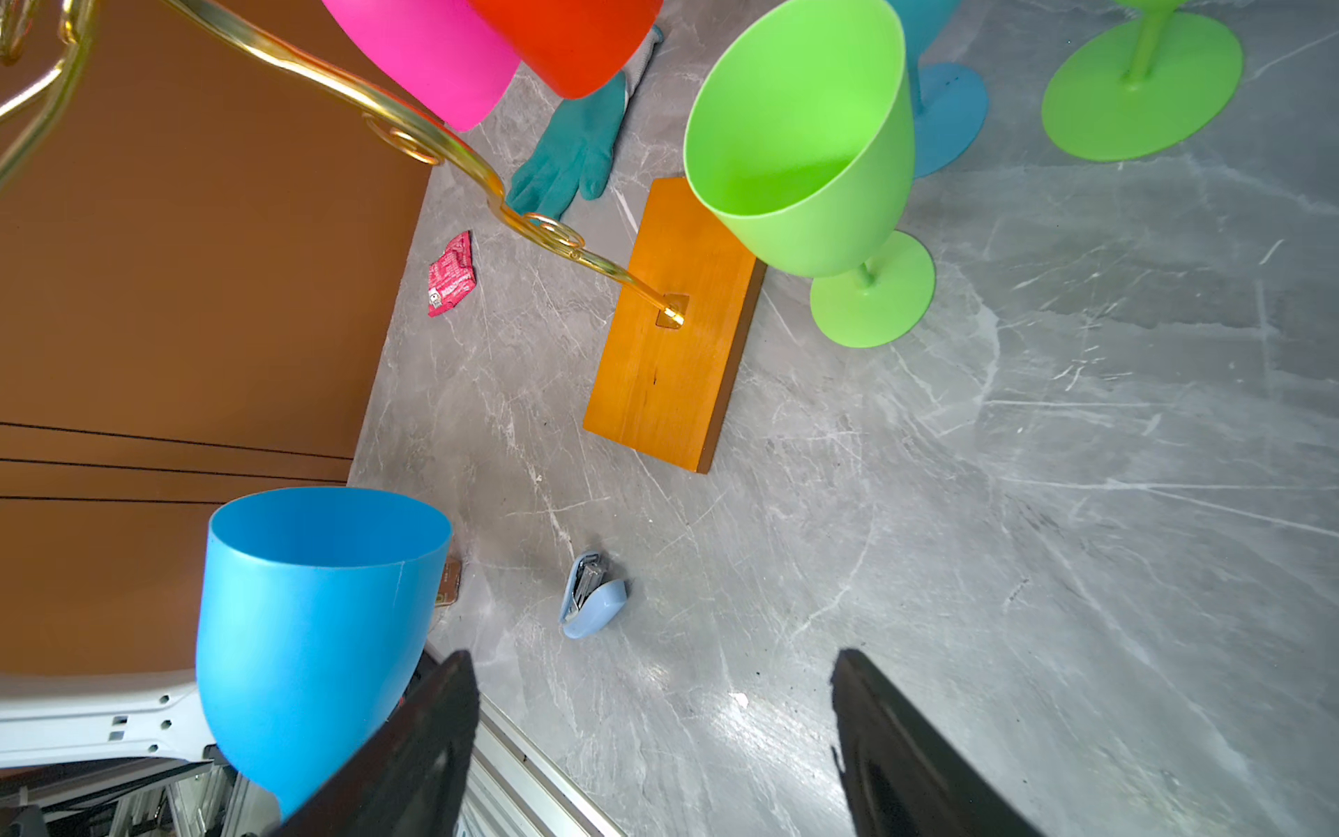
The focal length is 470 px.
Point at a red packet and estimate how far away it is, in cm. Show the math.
Location: (453, 283)
Edges: (452, 240), (452, 308)
Span in the image = 308 − 240 = 68 px
True span ≈ 8.5 cm
Distance from the camera = focal length × true span ÷ span in the image = 470 × 8.5 ÷ 68 = 58.8 cm
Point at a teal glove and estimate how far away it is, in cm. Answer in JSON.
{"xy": [574, 152], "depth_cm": 48.8}
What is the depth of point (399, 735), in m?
0.071
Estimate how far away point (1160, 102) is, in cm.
23.7
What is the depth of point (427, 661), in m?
0.502
